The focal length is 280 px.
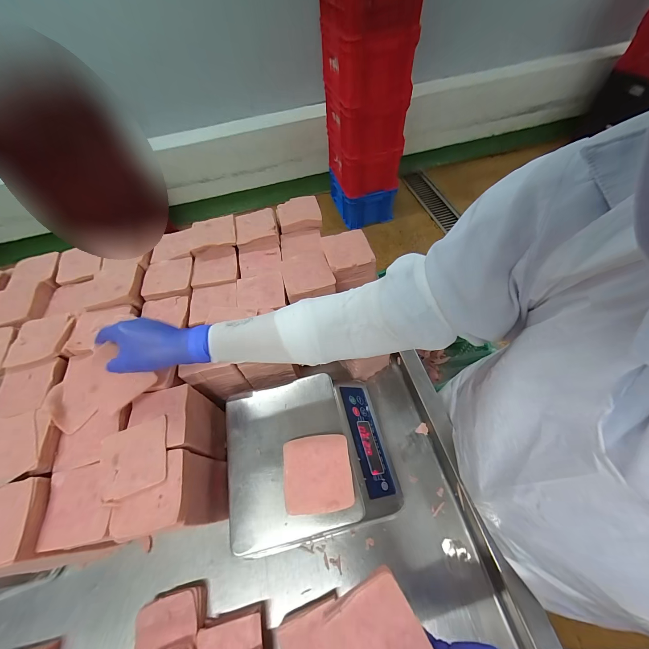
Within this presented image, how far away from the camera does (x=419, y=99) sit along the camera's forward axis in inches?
68.87

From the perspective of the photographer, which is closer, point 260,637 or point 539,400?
point 539,400

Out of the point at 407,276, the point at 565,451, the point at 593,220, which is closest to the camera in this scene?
the point at 593,220

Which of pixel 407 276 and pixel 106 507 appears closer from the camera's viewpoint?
pixel 407 276

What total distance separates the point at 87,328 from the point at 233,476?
368mm

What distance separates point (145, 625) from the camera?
1.353ft

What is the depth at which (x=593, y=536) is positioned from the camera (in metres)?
0.204

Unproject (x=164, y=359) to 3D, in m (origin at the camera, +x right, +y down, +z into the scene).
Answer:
(-0.201, 0.044, 0.354)

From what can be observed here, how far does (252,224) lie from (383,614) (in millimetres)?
640

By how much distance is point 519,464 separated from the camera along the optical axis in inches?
10.14

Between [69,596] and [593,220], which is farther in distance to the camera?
[69,596]

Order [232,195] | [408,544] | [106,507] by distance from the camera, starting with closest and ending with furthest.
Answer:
[106,507] < [408,544] < [232,195]

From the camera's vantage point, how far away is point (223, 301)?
0.526m

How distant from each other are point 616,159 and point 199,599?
690 mm

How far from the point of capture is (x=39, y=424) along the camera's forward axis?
0.406m

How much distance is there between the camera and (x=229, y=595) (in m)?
0.442

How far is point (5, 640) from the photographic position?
17.25 inches

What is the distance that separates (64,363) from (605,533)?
0.691 m

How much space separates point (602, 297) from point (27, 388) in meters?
0.689

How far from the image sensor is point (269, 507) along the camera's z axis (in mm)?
396

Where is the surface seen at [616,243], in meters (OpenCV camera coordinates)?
(0.165, -0.046, 0.160)

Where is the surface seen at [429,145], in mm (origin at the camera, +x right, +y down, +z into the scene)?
(808, -1379, 2178)
